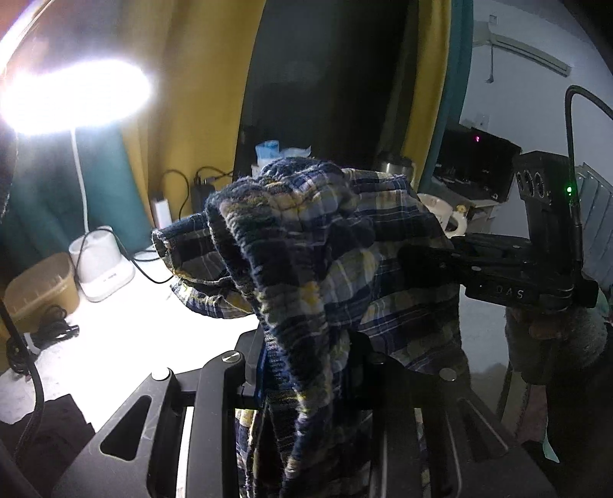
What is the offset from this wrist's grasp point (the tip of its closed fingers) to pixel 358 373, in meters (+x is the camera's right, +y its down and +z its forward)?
(0.019, 0.009, -0.055)

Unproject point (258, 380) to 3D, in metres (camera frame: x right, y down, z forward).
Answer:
(-0.016, 0.044, 0.072)

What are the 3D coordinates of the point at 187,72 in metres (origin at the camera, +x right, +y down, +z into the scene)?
(-0.197, -0.304, 0.271)

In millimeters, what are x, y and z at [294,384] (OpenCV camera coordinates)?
(-4, 43, 69)

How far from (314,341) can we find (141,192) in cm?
39.4

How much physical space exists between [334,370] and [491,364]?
327mm

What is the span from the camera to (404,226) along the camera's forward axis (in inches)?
7.10

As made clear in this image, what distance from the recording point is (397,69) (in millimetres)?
624

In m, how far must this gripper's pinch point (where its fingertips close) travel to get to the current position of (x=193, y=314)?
0.21

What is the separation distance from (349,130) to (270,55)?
38.4 cm

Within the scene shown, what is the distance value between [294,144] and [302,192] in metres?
0.59

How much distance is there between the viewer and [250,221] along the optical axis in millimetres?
70

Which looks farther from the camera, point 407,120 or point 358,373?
point 407,120

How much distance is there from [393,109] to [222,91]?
647 mm

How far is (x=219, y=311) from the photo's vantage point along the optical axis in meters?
0.10

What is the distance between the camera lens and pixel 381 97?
0.69 metres

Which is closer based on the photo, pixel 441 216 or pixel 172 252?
pixel 172 252

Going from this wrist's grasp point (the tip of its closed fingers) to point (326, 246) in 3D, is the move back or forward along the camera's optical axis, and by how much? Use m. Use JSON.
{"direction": "back", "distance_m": 0.043}

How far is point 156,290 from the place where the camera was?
0.30m

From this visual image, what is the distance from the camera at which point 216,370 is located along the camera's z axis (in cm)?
6.9

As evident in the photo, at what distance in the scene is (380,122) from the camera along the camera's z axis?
748mm

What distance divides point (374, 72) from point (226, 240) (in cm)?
89.1

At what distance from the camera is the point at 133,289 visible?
290 millimetres

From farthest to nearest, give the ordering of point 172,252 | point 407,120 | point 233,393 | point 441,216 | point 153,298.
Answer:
point 407,120 → point 441,216 → point 153,298 → point 172,252 → point 233,393

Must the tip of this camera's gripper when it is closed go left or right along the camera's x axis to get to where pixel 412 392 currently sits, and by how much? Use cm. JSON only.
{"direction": "right", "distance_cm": 3.6}

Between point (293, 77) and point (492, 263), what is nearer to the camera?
point (492, 263)

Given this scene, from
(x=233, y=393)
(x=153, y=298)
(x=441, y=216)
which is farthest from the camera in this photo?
(x=441, y=216)
